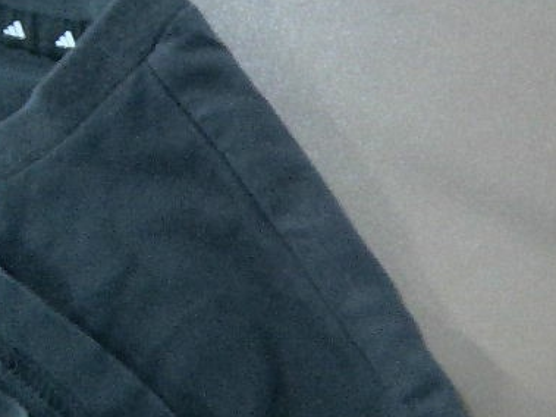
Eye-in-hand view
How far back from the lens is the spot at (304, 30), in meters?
Approximately 0.182 m.
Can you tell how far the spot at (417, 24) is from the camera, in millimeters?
Approximately 175 mm.
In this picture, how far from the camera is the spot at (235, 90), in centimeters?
Approximately 17.7 cm.
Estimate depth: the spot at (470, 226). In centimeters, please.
Approximately 16.2 cm.
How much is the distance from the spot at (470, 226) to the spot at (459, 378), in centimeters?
Approximately 3.6 cm.
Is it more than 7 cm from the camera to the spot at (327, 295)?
Yes.
